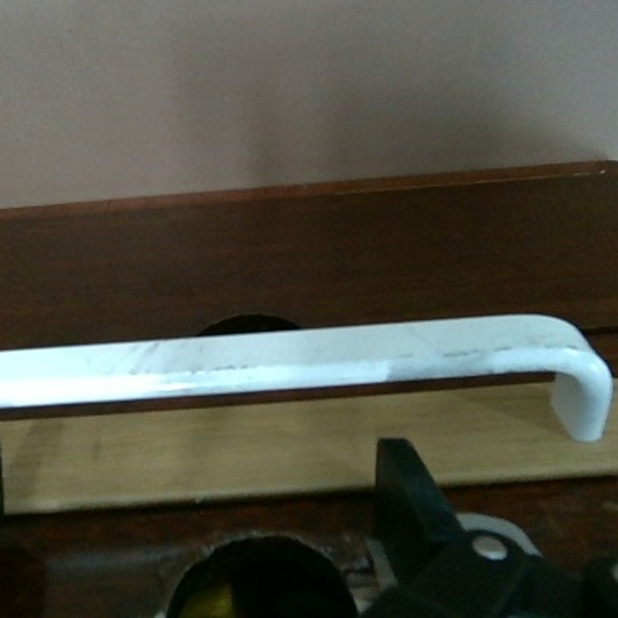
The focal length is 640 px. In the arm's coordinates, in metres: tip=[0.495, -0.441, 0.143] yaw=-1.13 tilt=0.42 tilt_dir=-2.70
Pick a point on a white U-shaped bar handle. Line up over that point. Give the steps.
White U-shaped bar handle: at (496, 344)
Going straight down, the gripper lands at: (204, 204)
Offset right in the picture ≈ 0.072 m
Offset up in the picture ≈ 0.041 m (measured parallel to the ground, though from here the point appears below the landing spot)
Picture right, in the arm's axes = (cos(yaw), sin(yaw)) = (cos(-1.13), sin(-1.13)) = (0.427, -0.904)
Picture up, in the arm's axes = (-sin(yaw), cos(yaw)) = (0.904, 0.427)
Move = offset right × picture right + offset up × picture up = 0.072 × (0.427, -0.904) + 0.041 × (0.904, 0.427) = (0.068, -0.048) m
Goal = tip + move = (0.495, -0.441) + (0.068, -0.048) = (0.563, -0.489) m
Distance to move = √(0.068² + (-0.048)²) = 0.083 m
Lined up before moving (within 0.02 m)? 0.083 ≥ 0.02, so no
